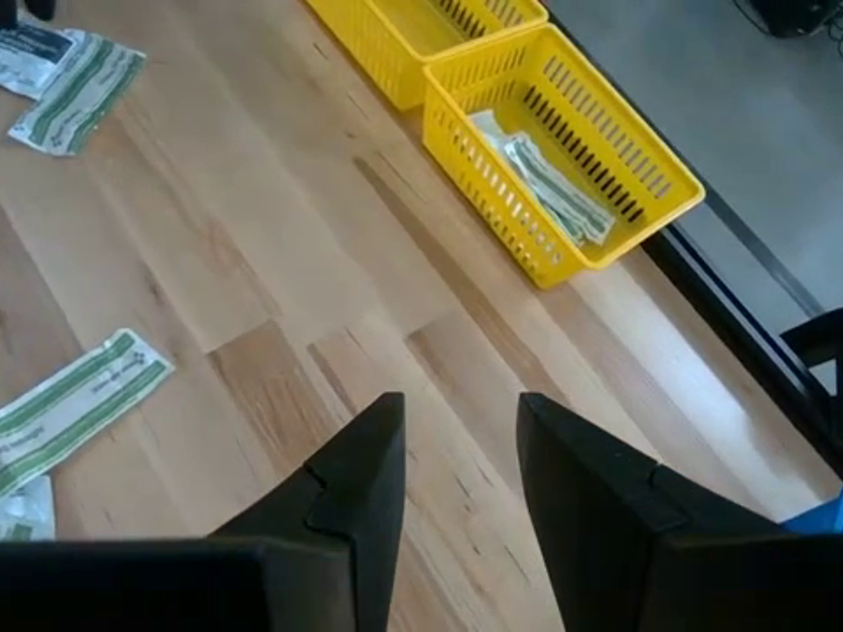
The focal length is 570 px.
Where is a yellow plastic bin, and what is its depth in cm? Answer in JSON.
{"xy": [522, 76], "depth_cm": 38.6}
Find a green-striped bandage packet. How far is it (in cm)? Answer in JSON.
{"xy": [7, 448], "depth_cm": 22.9}
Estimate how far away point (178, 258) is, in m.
0.29
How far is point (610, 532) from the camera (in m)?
0.07
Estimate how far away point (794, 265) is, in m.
1.68
